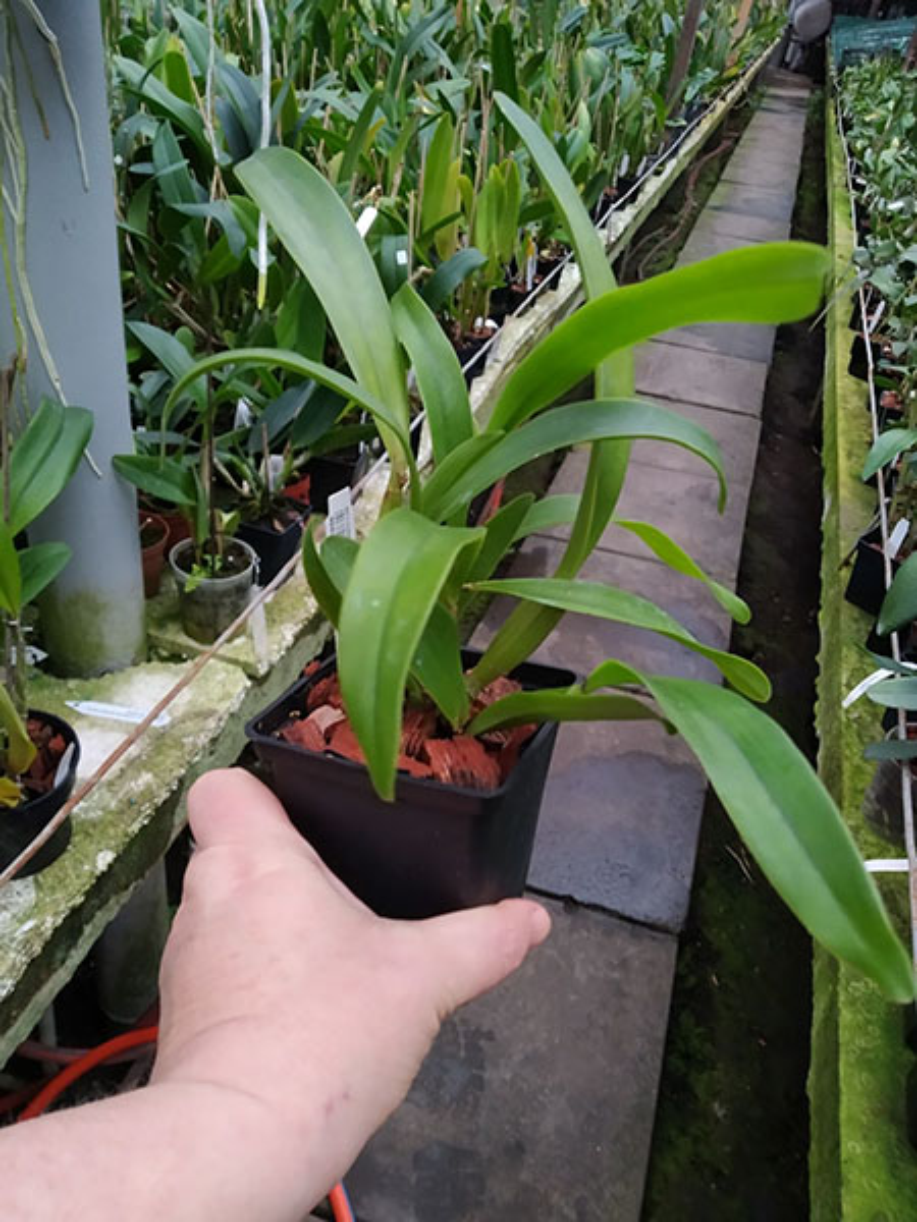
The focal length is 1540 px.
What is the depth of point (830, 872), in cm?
58.3
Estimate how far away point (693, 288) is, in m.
0.63
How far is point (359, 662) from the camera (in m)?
0.59
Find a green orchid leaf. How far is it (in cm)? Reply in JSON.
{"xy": [663, 312], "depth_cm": 64.3}
